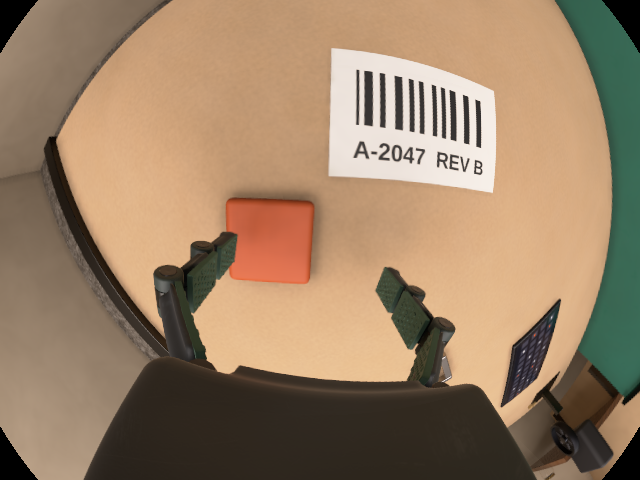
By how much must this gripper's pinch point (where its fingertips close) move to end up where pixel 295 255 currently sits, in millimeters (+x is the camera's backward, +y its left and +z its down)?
(-35, 15, -8)

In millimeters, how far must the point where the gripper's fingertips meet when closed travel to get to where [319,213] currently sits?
61

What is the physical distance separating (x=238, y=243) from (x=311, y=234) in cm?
6.8

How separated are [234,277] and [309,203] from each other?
103mm

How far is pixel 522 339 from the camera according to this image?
0.301 meters

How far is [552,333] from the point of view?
1.054ft

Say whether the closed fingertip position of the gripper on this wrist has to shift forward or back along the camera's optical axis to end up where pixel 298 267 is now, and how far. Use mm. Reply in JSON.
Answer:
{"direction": "forward", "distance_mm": 39}

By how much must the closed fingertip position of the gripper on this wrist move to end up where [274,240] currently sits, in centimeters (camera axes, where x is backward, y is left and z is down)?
(-2.9, 3.4, -2.2)

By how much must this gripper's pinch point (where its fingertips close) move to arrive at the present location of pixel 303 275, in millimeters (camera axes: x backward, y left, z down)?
(-42, 8, 12)

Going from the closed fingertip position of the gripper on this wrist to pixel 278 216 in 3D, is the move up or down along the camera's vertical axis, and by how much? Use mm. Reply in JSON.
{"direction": "up", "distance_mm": 43}

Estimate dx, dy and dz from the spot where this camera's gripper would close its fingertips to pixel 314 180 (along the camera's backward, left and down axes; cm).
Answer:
(-2.9, -0.2, -7.6)

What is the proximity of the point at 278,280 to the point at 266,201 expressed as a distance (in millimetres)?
76

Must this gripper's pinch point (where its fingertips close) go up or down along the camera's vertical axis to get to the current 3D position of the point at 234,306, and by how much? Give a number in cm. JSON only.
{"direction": "down", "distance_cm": 5.4}

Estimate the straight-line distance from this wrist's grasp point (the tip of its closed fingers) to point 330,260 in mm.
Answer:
56

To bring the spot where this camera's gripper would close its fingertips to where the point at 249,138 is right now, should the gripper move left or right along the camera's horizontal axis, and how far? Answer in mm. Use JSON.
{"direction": "left", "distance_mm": 57}

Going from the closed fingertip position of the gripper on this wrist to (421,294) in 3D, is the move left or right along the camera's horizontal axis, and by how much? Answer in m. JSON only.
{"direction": "right", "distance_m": 0.078}

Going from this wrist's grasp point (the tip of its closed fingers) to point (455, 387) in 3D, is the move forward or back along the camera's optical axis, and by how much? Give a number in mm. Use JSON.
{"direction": "back", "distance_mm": 123}

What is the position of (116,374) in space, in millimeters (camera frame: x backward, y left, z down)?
(-907, 1461, 966)

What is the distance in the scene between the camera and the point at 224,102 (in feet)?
0.552

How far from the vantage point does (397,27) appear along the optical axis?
5.82 inches
